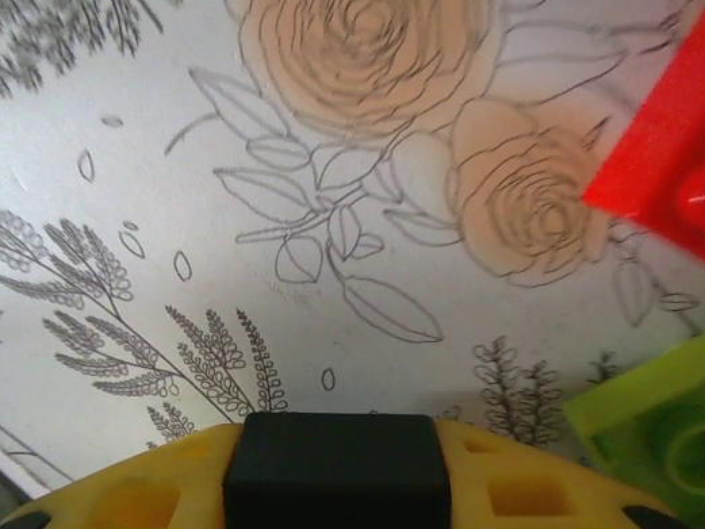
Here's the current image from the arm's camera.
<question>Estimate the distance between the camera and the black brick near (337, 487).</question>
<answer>72 millimetres</answer>
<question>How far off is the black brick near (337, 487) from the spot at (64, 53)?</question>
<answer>83 millimetres</answer>
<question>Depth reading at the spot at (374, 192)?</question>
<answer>91 millimetres</answer>
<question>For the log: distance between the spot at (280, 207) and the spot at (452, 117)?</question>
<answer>33 millimetres</answer>
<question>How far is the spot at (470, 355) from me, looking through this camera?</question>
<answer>98 millimetres</answer>
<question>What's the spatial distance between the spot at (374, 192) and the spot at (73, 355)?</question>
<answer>66 millimetres</answer>
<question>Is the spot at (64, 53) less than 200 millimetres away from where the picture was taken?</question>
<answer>Yes</answer>
